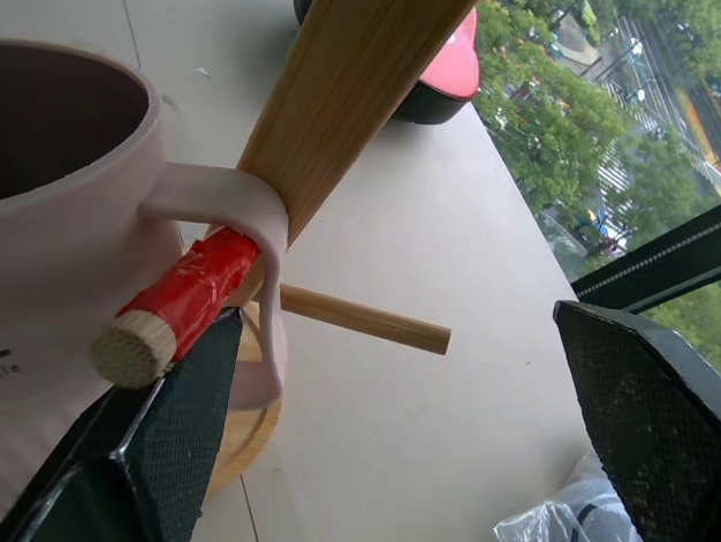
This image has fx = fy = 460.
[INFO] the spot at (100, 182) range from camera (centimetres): 8.4
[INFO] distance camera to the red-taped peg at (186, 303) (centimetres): 6.6
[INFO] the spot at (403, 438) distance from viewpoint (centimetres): 25.6
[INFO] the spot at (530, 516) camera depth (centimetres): 25.7
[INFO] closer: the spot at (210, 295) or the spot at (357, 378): spot at (210, 295)
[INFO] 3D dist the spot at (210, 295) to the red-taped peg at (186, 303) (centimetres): 0.6
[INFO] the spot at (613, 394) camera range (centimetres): 8.0
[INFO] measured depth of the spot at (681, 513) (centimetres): 6.5
